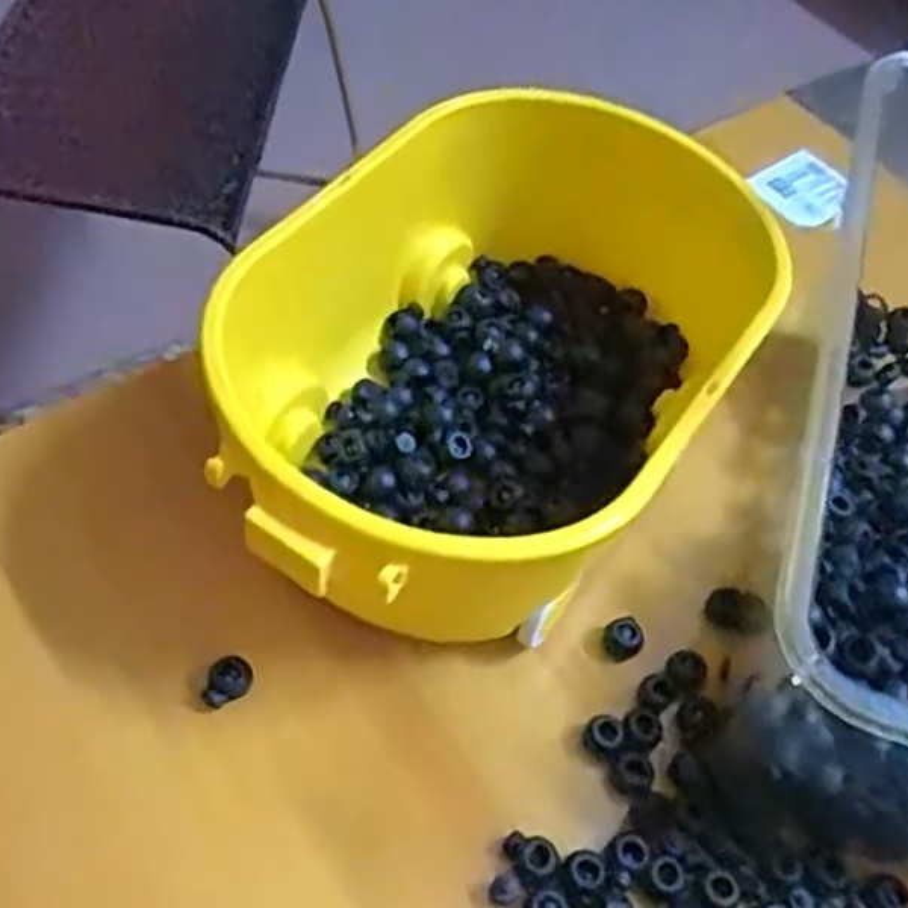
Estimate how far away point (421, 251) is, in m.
0.347
